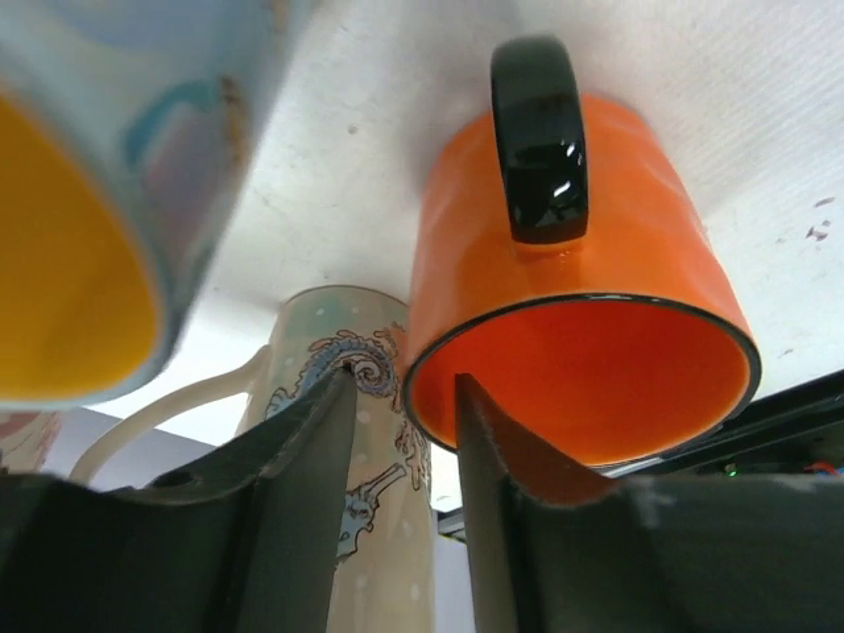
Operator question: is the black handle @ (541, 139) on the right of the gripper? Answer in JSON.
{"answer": true}
